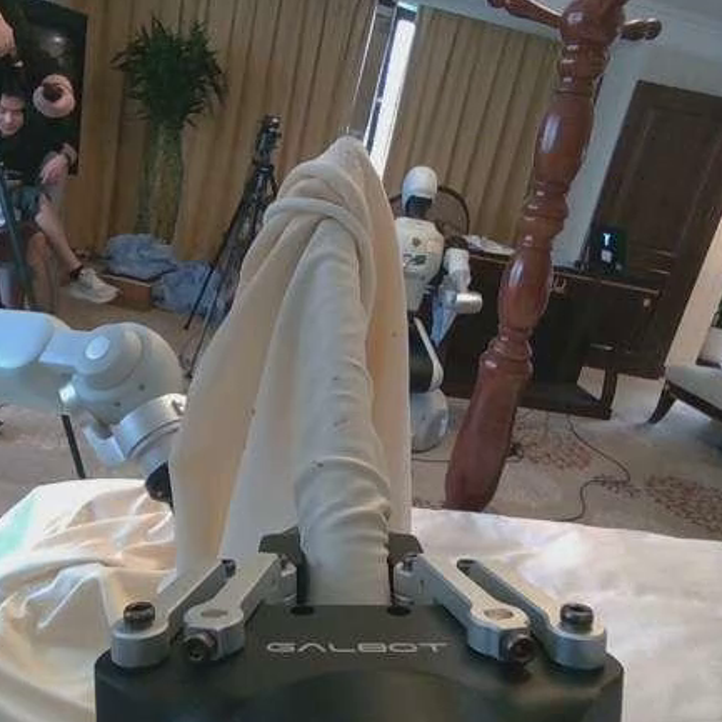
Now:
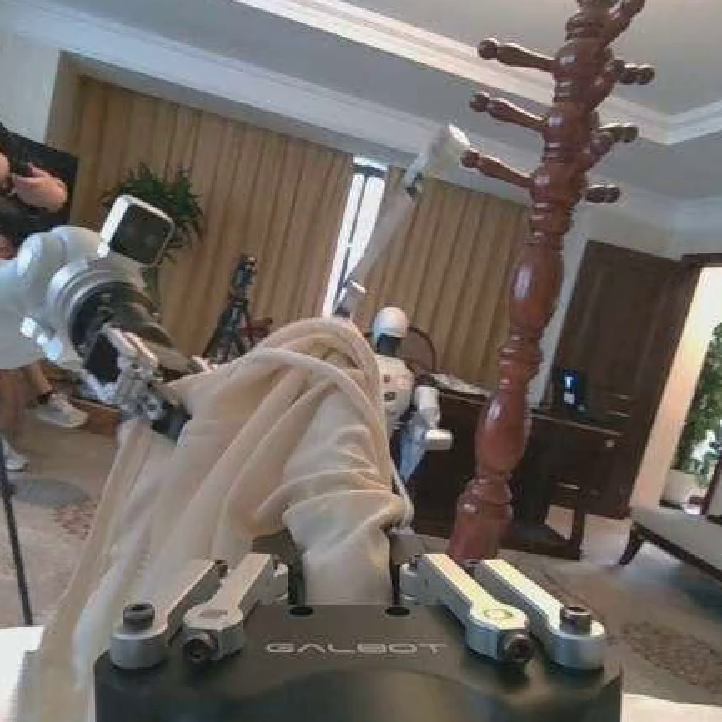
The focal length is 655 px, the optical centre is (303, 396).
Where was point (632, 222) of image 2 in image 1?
[688, 57]
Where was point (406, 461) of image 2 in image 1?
[436, 327]
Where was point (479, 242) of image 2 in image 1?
[518, 89]
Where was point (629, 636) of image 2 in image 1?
[653, 488]
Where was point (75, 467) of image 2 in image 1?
hidden
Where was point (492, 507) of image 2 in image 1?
[513, 364]
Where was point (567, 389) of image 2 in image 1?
[605, 247]
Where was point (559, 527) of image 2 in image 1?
[590, 388]
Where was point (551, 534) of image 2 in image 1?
[581, 394]
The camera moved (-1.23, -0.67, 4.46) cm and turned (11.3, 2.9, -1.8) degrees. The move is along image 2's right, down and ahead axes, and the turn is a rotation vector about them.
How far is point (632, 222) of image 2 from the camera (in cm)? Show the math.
Match in image 1: (688, 57)
Lens distortion: small
Corrected for the turn = (688, 57) rotated by (-11.3, -2.9, 1.8) degrees = (626, 224)
Parallax in x = 626 - 632 = -6 px, too small to triangulate
Depth ≈ 497.6 cm
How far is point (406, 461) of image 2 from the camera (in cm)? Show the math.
Match in image 1: (436, 327)
Lens distortion: small
Corrected for the turn = (436, 327) rotated by (-11.3, -2.9, 1.8) degrees = (402, 460)
Parallax in x = 402 - 406 = -4 px, too small to triangulate
Depth ≈ 317.2 cm
